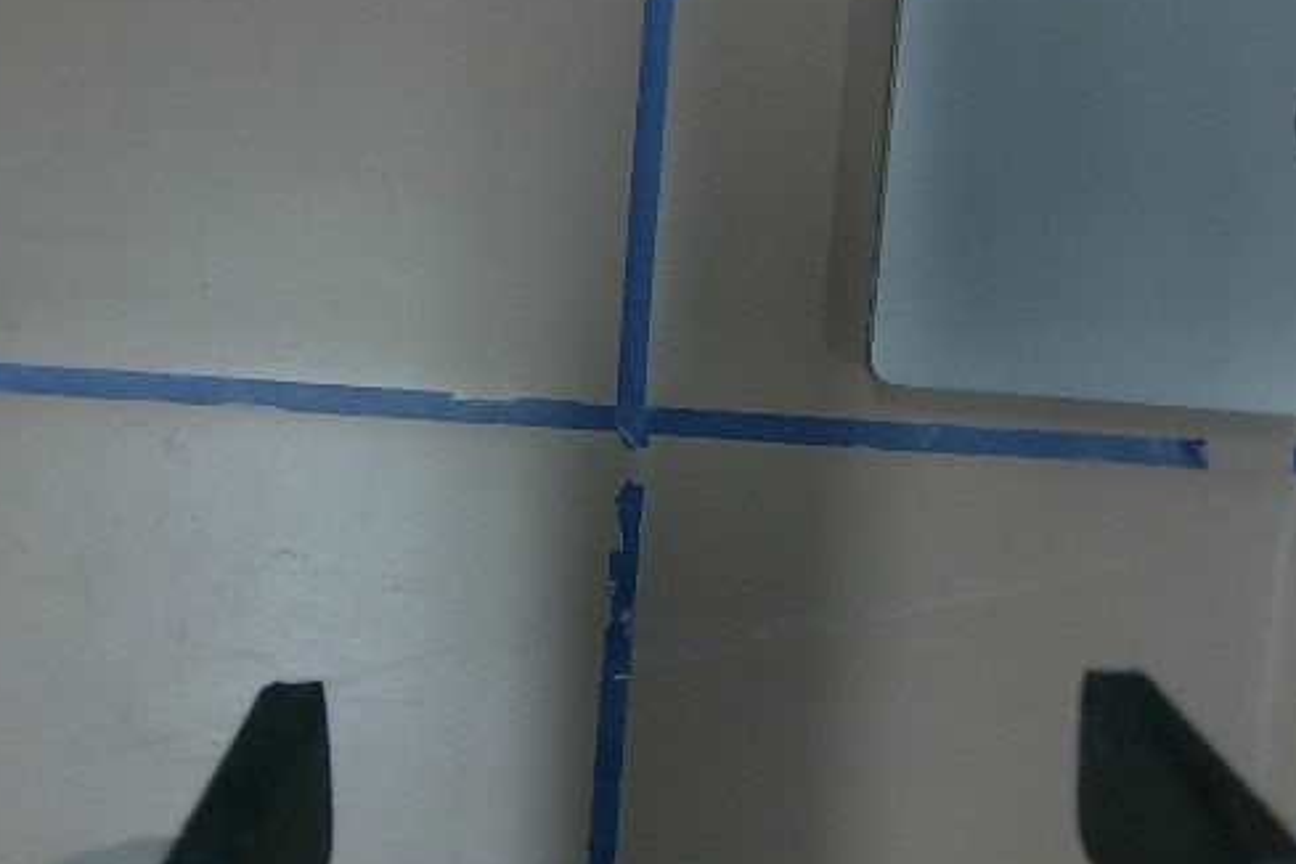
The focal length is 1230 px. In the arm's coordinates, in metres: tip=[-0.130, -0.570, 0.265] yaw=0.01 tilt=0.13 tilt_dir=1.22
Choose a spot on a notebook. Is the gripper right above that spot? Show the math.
Notebook: pixel (1162, 170)
Going straight down, the gripper lands at: (609, 430)
Gap right in the image ≈ 0.193 m
Gap up in the image ≈ 0.087 m
Image right, in the arm's axes = (cos(yaw), sin(yaw)) = (cos(0.01), sin(0.01)) = (1.000, 0.010)
Image up, in the arm's axes = (-sin(yaw), cos(yaw)) = (-0.010, 1.000)
Move = gap right × image right + gap up × image up = 0.193 × (1.000, 0.010) + 0.087 × (-0.010, 1.000) = (0.192, 0.089) m
Target = tip + move = (-0.130, -0.570) + (0.192, 0.089) = (0.062, -0.481) m
Distance to move = √(0.192² + 0.089²) = 0.212 m
Lined up (within 0.02 m)? 0.212 ≥ 0.02, so no
